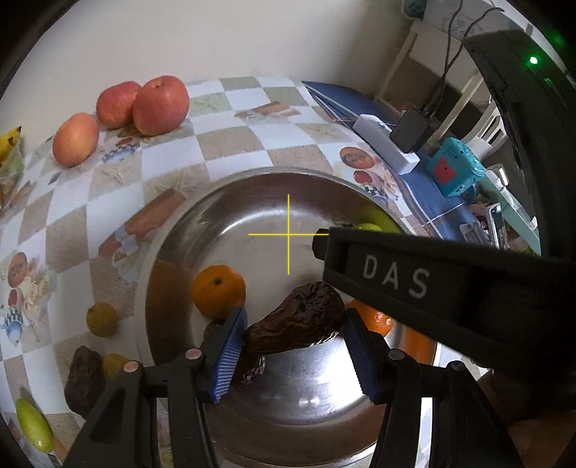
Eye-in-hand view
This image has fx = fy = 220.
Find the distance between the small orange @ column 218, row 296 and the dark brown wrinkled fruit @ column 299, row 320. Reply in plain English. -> 0.054 m
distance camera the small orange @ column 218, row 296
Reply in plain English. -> It's roughly 0.127 m from the lens.
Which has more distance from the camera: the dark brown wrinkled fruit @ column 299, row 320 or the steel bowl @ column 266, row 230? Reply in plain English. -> I think the steel bowl.
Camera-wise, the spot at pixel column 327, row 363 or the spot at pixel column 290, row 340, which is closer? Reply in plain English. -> The spot at pixel column 290, row 340 is closer.
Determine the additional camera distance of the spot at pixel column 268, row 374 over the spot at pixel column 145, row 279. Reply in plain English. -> Close to 0.023 m.
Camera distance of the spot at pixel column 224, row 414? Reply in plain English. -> The camera is 0.109 m from the spot at pixel column 224, row 414.
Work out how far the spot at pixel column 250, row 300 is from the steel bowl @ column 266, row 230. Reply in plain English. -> approx 0.060 m
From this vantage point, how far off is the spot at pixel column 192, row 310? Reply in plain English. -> Estimated at 0.141 m.
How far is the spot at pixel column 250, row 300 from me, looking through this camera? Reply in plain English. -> Close to 0.159 m.
